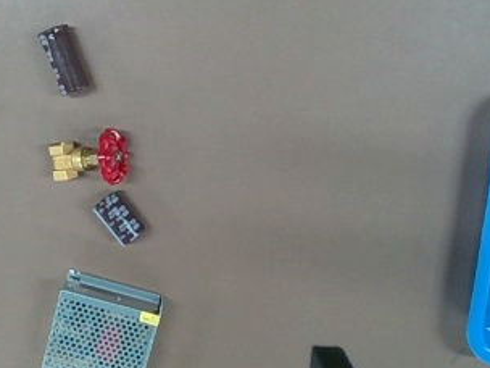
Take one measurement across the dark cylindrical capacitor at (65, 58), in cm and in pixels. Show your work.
Actual size ≈ 6.3 cm
Edges: (53, 28), (79, 93)
Size in pixels = √((79 − 53)² + (93 − 28)²) = 70 px
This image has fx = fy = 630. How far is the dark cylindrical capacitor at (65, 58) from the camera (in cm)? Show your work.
Depth = focal length × actual size ÷ size in pixels = 630 × 6.3 ÷ 70 = 56.7 cm
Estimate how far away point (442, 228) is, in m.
0.61
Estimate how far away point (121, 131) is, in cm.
60.7
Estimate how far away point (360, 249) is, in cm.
61.8
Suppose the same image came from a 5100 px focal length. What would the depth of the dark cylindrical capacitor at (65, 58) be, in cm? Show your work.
Depth = focal length × actual size ÷ size in pixels = 5100 × 6.3 ÷ 70 = 459.0 cm
